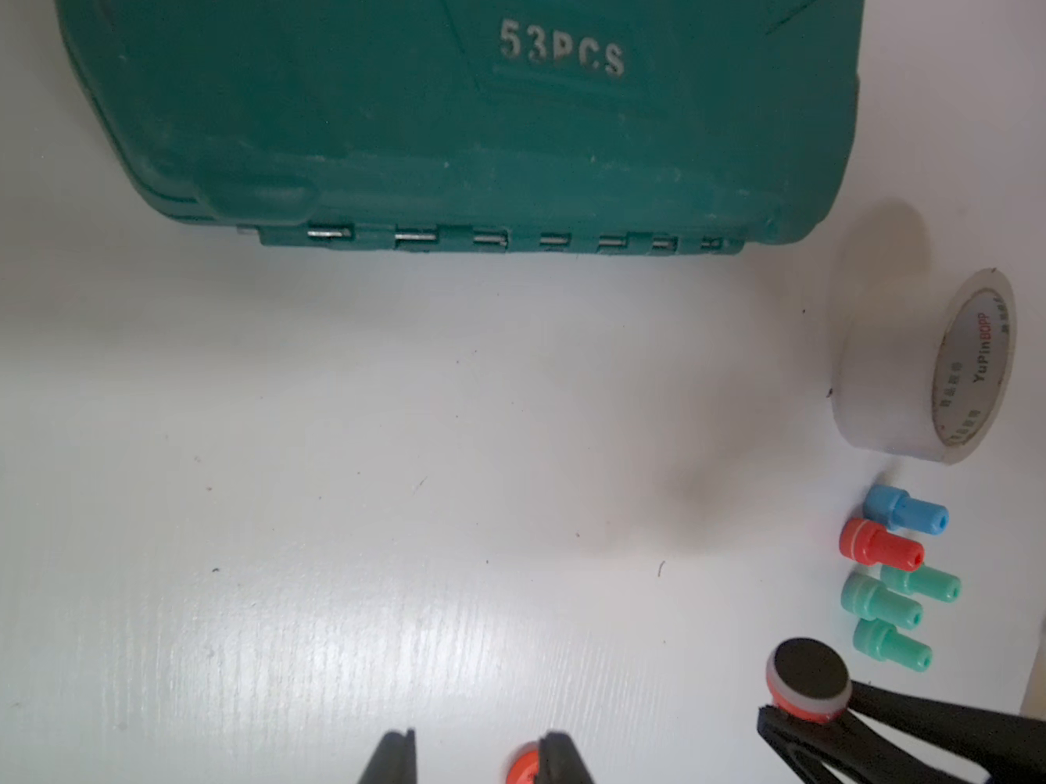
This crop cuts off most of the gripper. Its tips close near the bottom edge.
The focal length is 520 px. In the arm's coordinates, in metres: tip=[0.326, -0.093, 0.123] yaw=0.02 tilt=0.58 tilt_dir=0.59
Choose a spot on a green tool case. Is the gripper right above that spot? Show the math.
Green tool case: at (607, 124)
Spot straight below the gripper: (332, 566)
Error right in the image ≈ 0.069 m
Error up in the image ≈ 0.129 m
Image right, in the arm's axes = (cos(yaw), sin(yaw)) = (cos(0.02), sin(0.02)) = (1.000, 0.020)
Image up, in the arm's axes = (-sin(yaw), cos(yaw)) = (-0.020, 1.000)
Move = error right × image right + error up × image up = 0.069 × (1.000, 0.020) + 0.129 × (-0.020, 1.000) = (0.066, 0.130) m
Target = tip + move = (0.326, -0.093) + (0.066, 0.130) = (0.392, 0.037) m
Length of the move = √(0.066² + 0.130²) = 0.146 m
Lined up (within 0.02 m)? 0.146 ≥ 0.02, so no
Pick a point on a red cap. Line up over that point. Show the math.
Red cap: at (868, 545)
Spot straight below the gripper: (332, 566)
Error right in the image ≈ 0.323 m
Error up in the image ≈ -0.037 m (measured parallel to the ground, though from here the point appears above the landing spot)
Image right, in the arm's axes = (cos(yaw), sin(yaw)) = (cos(0.02), sin(0.02)) = (1.000, 0.020)
Image up, in the arm's axes = (-sin(yaw), cos(yaw)) = (-0.020, 1.000)
Move = error right × image right + error up × image up = 0.323 × (1.000, 0.020) + (-0.037) × (-0.020, 1.000) = (0.324, -0.031) m
Target = tip + move = (0.326, -0.093) + (0.324, -0.031) = (0.650, -0.124) m
Length of the move = √(0.324² + (-0.031)²) = 0.325 m
Lined up before moving (within 0.02 m)? 0.325 ≥ 0.02, so no
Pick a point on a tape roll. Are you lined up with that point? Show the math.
Tape roll: at (925, 362)
Spot straight below the gripper: (332, 566)
Error right in the image ≈ 0.290 m
Error up in the image ≈ 0.067 m
Image right, in the arm's axes = (cos(yaw), sin(yaw)) = (cos(0.02), sin(0.02)) = (1.000, 0.020)
Image up, in the arm's axes = (-sin(yaw), cos(yaw)) = (-0.020, 1.000)
Move = error right × image right + error up × image up = 0.290 × (1.000, 0.020) + 0.067 × (-0.020, 1.000) = (0.289, 0.073) m
Target = tip + move = (0.326, -0.093) + (0.289, 0.073) = (0.615, -0.020) m
Length of the move = √(0.289² + 0.073²) = 0.298 m
Lined up (within 0.02 m)? 0.298 ≥ 0.02, so no
